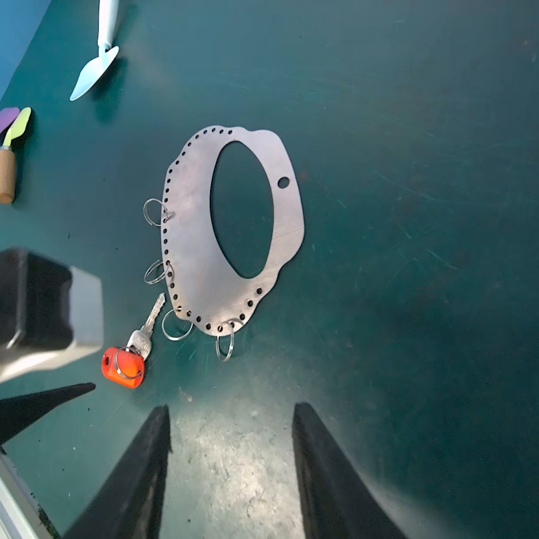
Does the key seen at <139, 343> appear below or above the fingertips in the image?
above

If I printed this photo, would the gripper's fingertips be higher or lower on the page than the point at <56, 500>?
higher

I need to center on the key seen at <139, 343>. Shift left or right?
left

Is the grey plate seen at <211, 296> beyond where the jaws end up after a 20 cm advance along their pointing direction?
nope

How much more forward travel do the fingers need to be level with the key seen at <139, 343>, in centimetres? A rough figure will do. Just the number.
12

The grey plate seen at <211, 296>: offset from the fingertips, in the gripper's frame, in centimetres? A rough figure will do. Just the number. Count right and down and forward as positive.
(-1, 4, 12)

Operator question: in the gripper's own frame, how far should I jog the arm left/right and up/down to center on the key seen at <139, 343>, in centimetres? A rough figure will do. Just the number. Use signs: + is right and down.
(-7, 8)

